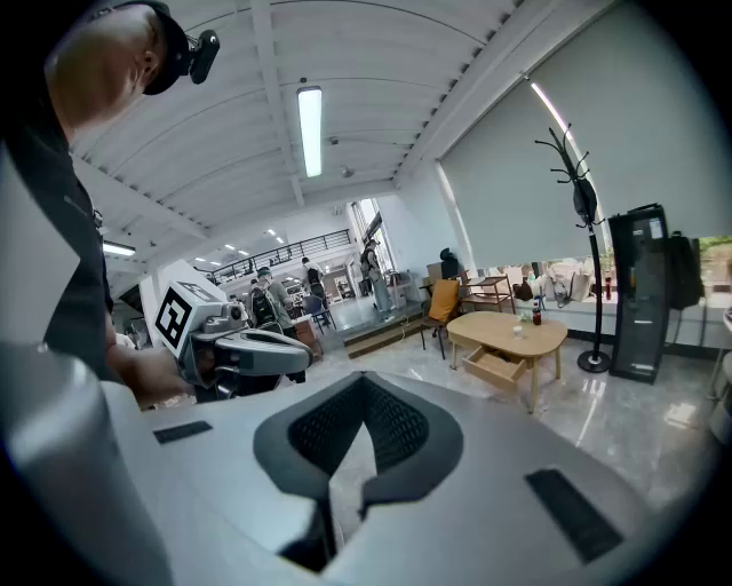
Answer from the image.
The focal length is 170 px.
Tell me the distance from the viewpoint to the surface at [329, 216].
around 4.39m

Can you tell how far the table at [503, 333] is from the camera?
around 1.03m

Is distance camera to the surface at [491, 202] smaller than 4.2m?
yes

